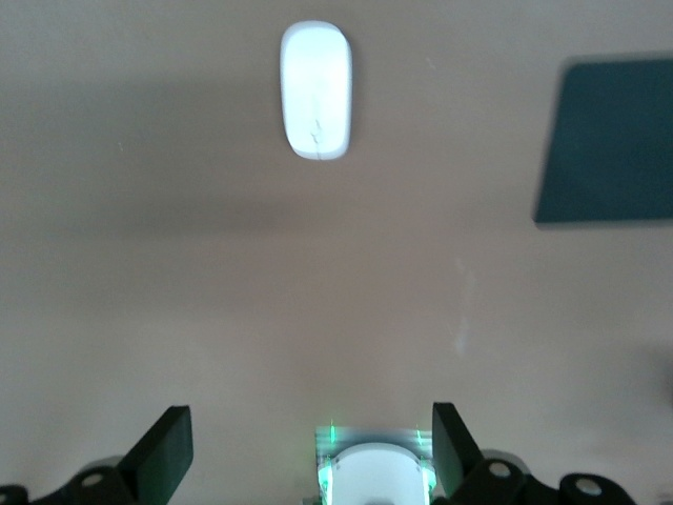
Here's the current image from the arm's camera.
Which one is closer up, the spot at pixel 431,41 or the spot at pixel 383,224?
the spot at pixel 431,41

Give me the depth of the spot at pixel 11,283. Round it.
19 inches

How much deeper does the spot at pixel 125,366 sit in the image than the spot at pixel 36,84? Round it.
7 inches

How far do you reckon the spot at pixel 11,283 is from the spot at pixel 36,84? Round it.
10 inches

